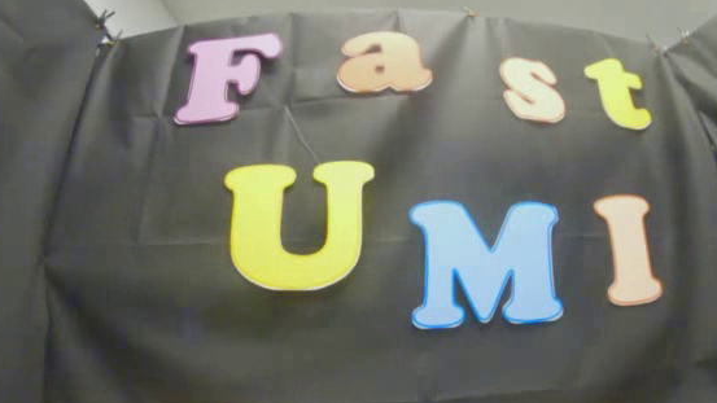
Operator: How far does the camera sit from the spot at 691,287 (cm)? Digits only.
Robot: 87.0
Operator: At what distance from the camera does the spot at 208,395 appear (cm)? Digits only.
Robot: 81.6
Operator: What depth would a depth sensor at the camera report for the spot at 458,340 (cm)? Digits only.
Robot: 87.1
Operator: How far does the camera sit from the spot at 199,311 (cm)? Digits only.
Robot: 88.2
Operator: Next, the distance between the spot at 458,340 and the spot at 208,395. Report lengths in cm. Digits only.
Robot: 60.4
